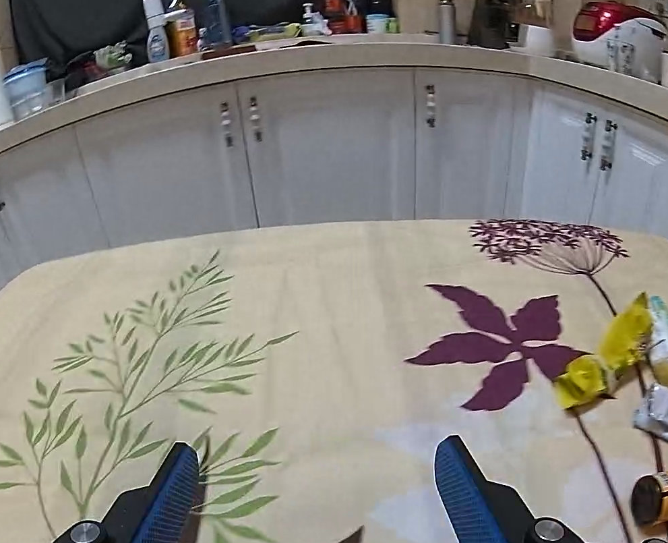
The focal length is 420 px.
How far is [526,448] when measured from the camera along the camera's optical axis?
0.557ft

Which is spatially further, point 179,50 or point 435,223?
point 179,50

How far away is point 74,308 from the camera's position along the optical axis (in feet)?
0.996

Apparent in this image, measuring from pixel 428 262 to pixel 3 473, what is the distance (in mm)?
329

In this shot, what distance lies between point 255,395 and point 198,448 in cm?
4.3

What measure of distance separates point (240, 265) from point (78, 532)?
0.924ft

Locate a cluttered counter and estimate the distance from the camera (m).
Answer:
[243,52], 0.928 m

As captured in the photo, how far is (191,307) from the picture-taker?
0.289 meters

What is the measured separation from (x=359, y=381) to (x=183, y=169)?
0.925 metres

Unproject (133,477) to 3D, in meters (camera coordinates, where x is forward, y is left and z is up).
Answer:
(0.164, 0.097, -0.096)

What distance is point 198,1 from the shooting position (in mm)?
1211

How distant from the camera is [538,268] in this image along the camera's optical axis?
30.6cm

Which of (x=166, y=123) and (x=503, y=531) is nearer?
(x=503, y=531)

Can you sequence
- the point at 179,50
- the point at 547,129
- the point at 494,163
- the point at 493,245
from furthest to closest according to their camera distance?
the point at 179,50, the point at 494,163, the point at 547,129, the point at 493,245

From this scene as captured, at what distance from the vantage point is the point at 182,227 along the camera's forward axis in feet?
3.487

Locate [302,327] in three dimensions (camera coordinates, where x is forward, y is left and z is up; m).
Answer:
(0.259, 0.020, -0.035)

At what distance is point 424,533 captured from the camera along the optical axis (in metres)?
0.139

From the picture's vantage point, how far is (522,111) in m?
1.026
